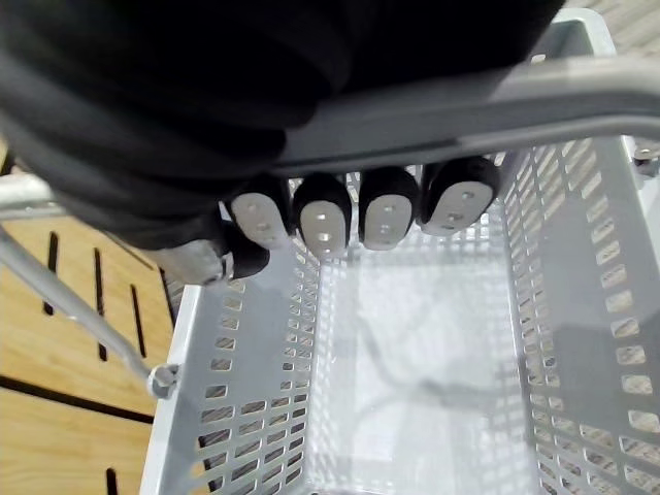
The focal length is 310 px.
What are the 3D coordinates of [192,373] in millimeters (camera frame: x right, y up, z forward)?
(-77, -68, 186)

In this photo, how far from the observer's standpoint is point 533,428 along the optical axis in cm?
27.7

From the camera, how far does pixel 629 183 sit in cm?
13.5

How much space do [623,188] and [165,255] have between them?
18.9cm

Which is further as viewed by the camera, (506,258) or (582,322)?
(506,258)

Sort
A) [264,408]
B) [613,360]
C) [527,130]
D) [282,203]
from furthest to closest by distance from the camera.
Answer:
[264,408] > [613,360] > [282,203] > [527,130]

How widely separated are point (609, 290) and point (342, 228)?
0.154m

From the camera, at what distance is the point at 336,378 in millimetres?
341

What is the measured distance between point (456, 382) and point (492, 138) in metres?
0.304

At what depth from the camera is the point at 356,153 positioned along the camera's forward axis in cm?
7.0

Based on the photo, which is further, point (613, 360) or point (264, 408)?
point (264, 408)

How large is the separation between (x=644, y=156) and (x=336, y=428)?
0.319 meters

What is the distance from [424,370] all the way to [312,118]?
31.6cm

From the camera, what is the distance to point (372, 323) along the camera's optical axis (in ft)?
1.139

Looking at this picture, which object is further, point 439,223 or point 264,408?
point 264,408

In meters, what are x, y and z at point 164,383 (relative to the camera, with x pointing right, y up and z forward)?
(-0.087, -0.069, 0.173)

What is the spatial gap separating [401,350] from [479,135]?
0.300m

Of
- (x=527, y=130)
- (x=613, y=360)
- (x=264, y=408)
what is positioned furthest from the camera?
(x=264, y=408)

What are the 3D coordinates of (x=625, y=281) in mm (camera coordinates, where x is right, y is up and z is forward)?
(140, -10, 142)

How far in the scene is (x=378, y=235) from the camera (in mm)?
98

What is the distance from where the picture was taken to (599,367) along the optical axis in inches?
6.62

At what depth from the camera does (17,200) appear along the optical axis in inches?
3.24

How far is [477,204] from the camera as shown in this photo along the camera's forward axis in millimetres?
83
